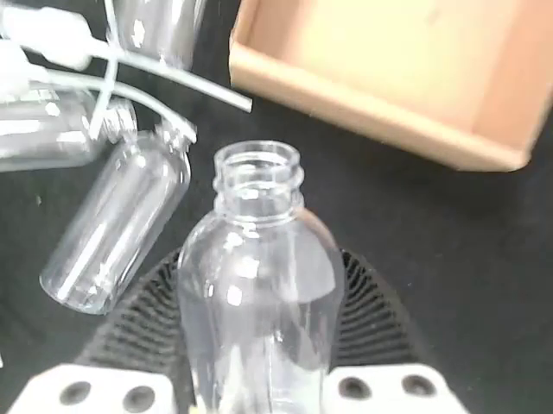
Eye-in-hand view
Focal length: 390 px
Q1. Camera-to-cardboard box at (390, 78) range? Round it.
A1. Roughly 9 inches from the viewpoint.

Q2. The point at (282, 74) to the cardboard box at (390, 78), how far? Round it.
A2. Close to 4 inches.

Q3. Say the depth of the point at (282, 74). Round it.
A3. Close to 7 inches.

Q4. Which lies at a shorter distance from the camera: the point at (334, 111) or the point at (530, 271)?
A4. The point at (334, 111).

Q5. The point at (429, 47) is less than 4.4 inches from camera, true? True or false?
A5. false

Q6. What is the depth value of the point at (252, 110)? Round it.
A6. Looks like 9 inches.

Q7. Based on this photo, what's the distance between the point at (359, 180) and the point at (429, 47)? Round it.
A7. roughly 4 inches

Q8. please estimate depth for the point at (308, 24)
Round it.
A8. Its depth is about 9 inches.

